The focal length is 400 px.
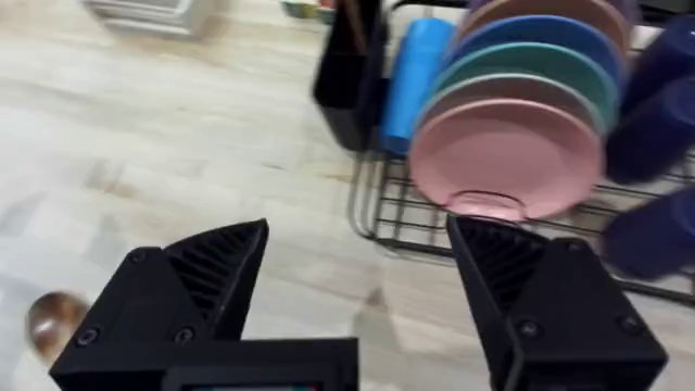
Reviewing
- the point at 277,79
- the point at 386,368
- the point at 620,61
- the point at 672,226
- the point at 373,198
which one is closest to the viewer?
the point at 672,226

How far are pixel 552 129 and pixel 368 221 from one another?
8.69 inches

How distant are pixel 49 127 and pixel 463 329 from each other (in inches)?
25.25

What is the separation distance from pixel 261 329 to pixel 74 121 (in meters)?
0.430

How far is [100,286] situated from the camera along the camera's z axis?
0.490 meters

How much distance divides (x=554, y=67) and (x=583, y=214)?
19.6cm

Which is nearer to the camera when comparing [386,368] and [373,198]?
[386,368]

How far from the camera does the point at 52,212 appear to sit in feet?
1.763

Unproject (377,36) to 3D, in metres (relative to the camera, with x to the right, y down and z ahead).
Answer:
(0.027, -0.164, 0.423)

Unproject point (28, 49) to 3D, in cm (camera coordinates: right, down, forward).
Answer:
(-53.7, -23.4, 65.9)

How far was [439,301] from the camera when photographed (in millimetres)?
433

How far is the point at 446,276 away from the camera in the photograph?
0.441m

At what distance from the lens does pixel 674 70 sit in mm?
376

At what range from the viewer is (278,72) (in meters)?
0.576

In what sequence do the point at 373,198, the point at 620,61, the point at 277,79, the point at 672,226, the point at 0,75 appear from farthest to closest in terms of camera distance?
the point at 0,75 > the point at 277,79 > the point at 373,198 > the point at 620,61 > the point at 672,226

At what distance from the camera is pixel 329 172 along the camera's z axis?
0.507 metres

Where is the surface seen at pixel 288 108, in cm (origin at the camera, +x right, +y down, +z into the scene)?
(-8.9, -11.4, 55.1)

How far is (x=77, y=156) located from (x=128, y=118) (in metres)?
0.088

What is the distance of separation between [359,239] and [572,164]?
0.235m

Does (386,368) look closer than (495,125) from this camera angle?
No

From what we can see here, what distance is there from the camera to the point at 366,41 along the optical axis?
1.549 ft

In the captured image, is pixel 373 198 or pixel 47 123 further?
pixel 47 123

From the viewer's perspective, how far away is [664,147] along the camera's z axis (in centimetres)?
37.1
